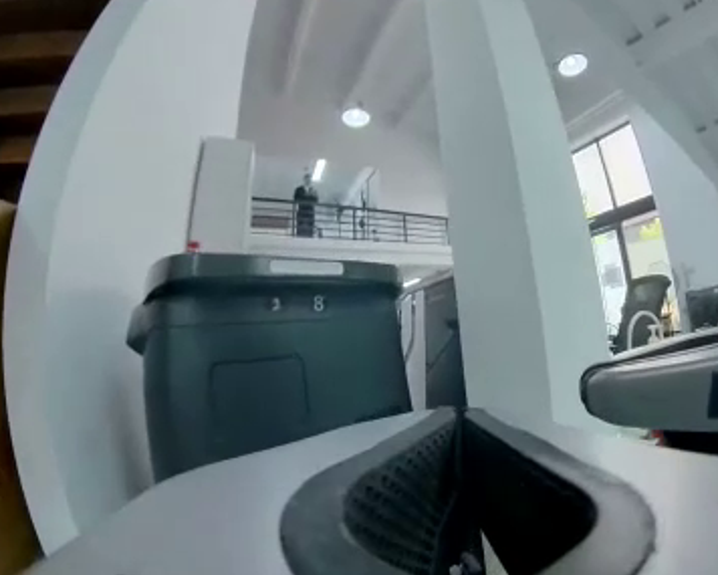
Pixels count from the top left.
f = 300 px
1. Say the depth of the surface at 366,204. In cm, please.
I'd estimate 613.4 cm.
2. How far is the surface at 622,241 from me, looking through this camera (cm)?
That's 425.9 cm.
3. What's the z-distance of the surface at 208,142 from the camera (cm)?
153.4 cm or so.
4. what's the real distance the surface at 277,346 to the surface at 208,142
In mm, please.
Roughly 1460 mm in a straight line.
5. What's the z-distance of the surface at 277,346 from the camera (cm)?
Close to 56.1 cm.
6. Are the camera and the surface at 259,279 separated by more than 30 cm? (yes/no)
yes
